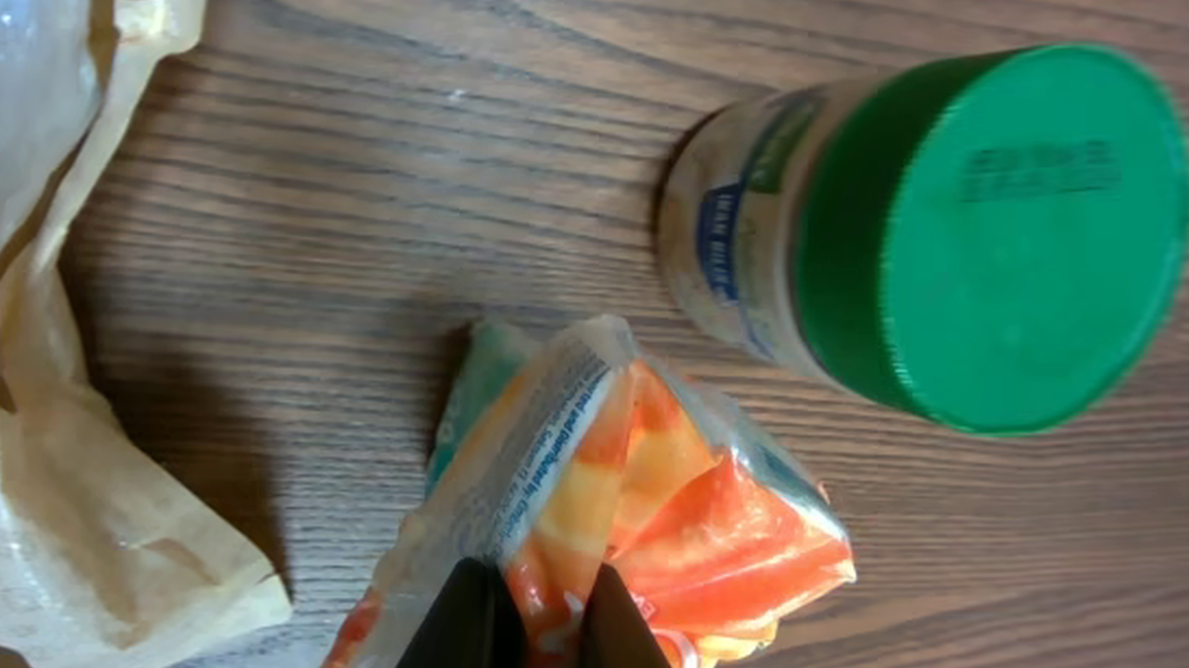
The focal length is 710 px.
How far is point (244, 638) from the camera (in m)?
0.184
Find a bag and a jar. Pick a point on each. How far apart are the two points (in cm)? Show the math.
Bag: pixel (42, 575), depth ~ 11.0 cm
Jar: pixel (928, 216), depth ~ 11.1 cm
Difference across the image ~ 15.1 cm
Depth difference = 11.1 - 11.0 = 0.1 cm
Distance = sqrt(difference across the image**2 + depth difference**2) = sqrt(15.1**2 + 0.1**2) = 15.1 cm
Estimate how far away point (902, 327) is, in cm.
11.4
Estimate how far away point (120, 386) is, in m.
0.163
